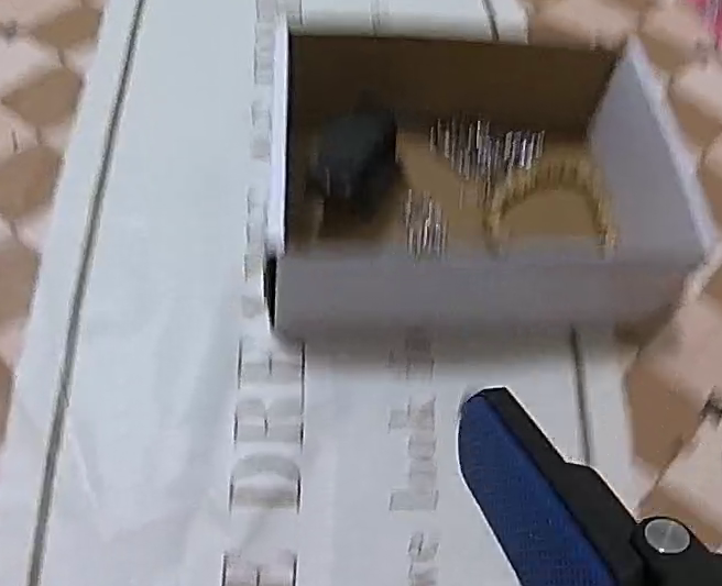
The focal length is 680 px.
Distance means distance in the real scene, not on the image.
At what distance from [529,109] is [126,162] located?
214mm

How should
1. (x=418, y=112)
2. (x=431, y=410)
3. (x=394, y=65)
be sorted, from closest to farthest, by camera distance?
1. (x=431, y=410)
2. (x=394, y=65)
3. (x=418, y=112)

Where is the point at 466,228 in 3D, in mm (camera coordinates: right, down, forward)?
(52, -30, 329)

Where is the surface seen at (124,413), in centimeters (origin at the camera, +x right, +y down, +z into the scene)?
(-9.6, 5.2, 26.6)

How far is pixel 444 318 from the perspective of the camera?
28.7 cm

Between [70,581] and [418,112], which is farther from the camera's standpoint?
[418,112]

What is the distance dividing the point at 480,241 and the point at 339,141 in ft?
0.30

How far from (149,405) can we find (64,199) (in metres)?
0.12

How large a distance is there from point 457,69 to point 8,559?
0.30 meters

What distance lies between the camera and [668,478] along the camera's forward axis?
282mm

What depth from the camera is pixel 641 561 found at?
0.08 meters

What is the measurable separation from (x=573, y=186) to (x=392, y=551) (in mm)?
206

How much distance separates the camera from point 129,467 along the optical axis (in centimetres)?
25.6

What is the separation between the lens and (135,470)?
0.26 meters

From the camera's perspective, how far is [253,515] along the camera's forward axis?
10.07 inches

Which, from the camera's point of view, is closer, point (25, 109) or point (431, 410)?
point (431, 410)

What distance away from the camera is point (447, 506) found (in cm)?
26.8

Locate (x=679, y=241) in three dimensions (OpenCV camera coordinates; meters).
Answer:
(0.142, -0.018, 0.275)

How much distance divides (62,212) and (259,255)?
3.96 inches

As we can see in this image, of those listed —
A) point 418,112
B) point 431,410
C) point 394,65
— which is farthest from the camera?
point 418,112

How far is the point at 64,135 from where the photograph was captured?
327mm

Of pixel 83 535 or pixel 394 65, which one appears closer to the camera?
pixel 83 535

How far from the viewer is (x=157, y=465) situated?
25.9cm
